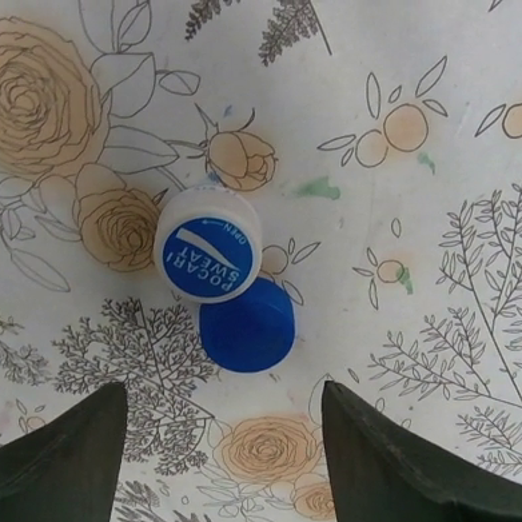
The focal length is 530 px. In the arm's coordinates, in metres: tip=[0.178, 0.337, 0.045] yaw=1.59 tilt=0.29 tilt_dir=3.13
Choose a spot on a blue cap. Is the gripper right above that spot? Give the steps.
Blue cap: pixel (247, 330)
Spot straight below the gripper: (224, 355)
Error right in the picture ≈ 0.006 m
Error up in the picture ≈ 0.010 m
Picture right, in the arm's axes = (cos(yaw), sin(yaw)) = (cos(1.59), sin(1.59)) = (-0.019, 1.000)
Picture up, in the arm's axes = (-sin(yaw), cos(yaw)) = (-1.000, -0.019)
Move = error right × picture right + error up × picture up = 0.006 × (-0.019, 1.000) + 0.010 × (-1.000, -0.019) = (-0.010, 0.006) m
New position = tip + move = (0.178, 0.337) + (-0.010, 0.006) = (0.168, 0.343) m
Length of the move = √((-0.010)² + 0.006²) = 0.012 m
Lined up (within 0.02 m)? 0.012 < 0.02, so yes
